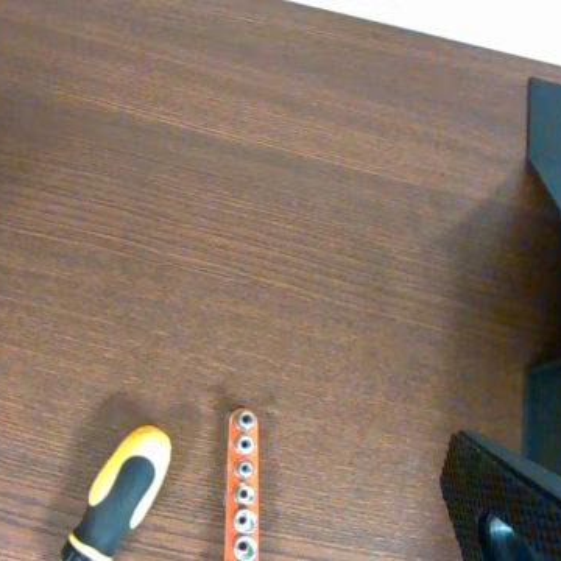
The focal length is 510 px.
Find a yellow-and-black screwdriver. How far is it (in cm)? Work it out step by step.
Location: (133, 474)
Edges: (92, 485), (146, 512)
Span in pixels = sqrt((146 - 92)^2 + (512 - 485)^2) = 60 px
True span ≈ 3.0 cm
Depth = focal length * true span / span in pixels = 510 * 3.0 / 60 = 25.5 cm
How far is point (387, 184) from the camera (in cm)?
35.9
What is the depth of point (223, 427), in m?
0.288
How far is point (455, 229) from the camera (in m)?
0.350
